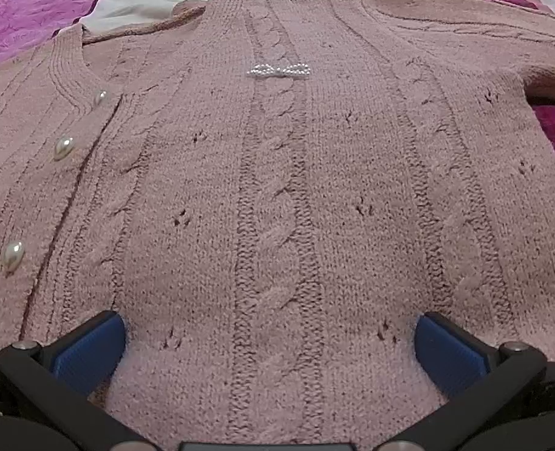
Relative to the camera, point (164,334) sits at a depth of 5.5 in.
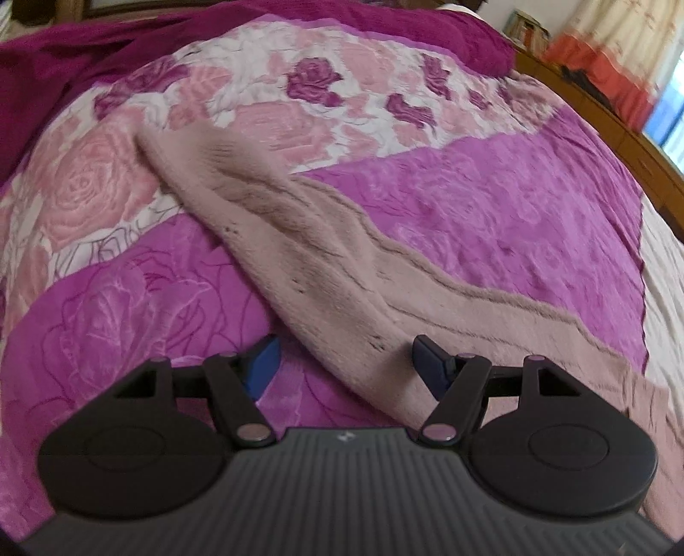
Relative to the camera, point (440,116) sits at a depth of 19.0 in.
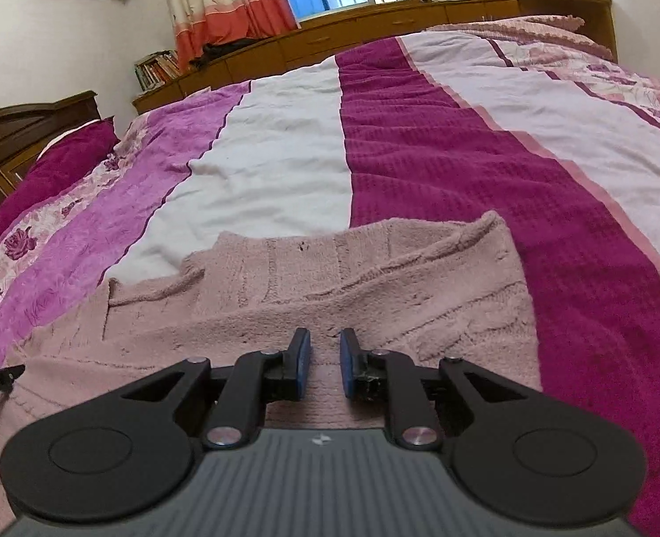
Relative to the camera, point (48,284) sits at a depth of 14.6 in.
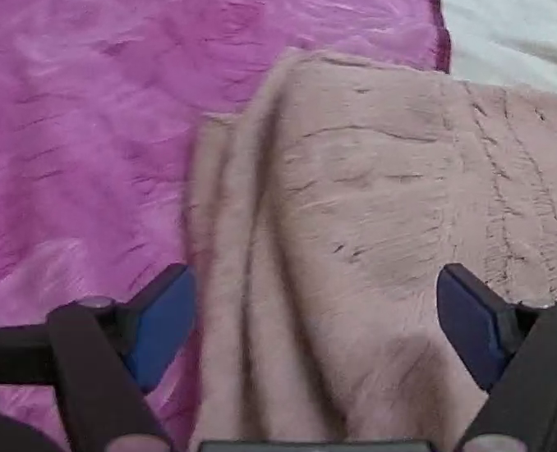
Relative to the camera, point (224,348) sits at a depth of 8.0 in.
